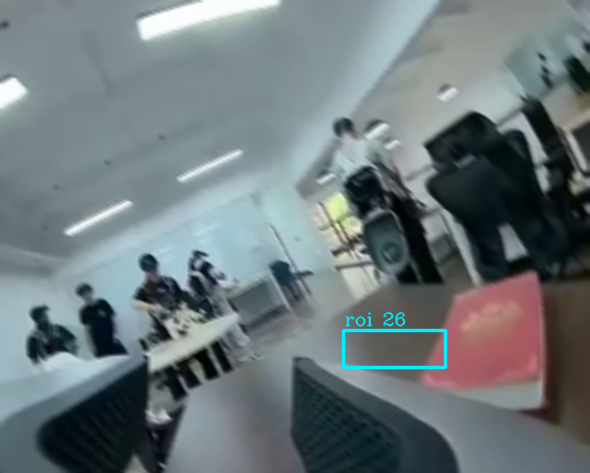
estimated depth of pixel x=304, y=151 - 5.3 metres
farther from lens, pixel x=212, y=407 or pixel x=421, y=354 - pixel x=212, y=407
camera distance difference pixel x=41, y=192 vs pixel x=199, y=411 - 2.8 metres
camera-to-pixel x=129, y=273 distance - 4.8 metres
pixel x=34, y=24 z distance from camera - 1.3 metres
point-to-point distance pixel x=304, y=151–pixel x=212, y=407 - 5.1 metres
